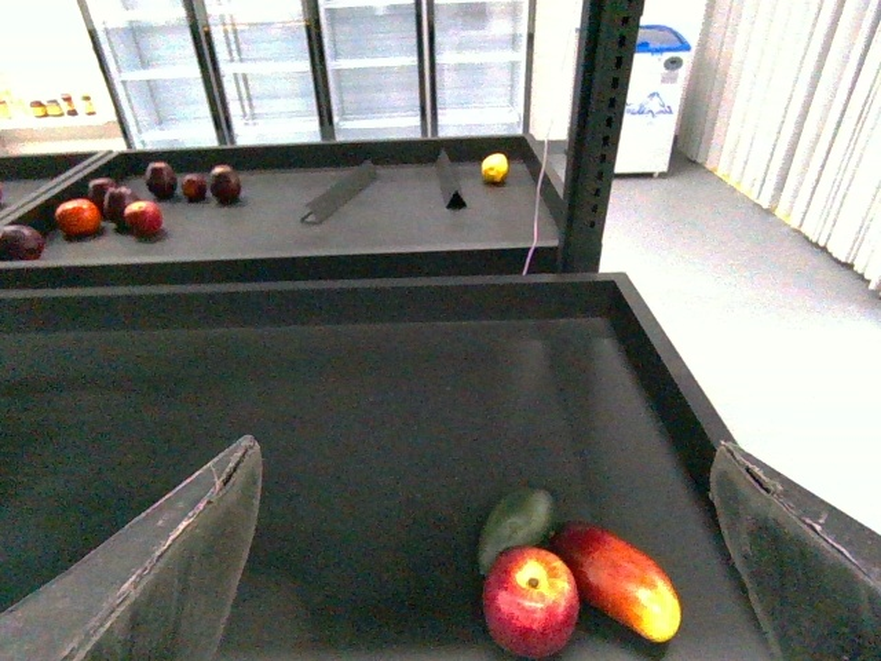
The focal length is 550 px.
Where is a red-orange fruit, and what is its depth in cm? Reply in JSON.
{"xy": [620, 580], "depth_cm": 46.1}
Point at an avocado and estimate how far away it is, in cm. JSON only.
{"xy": [516, 526], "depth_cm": 51.0}
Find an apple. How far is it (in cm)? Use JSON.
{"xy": [530, 601], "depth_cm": 43.1}
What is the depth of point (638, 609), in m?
0.449
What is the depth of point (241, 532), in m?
0.090
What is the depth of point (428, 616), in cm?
48.8
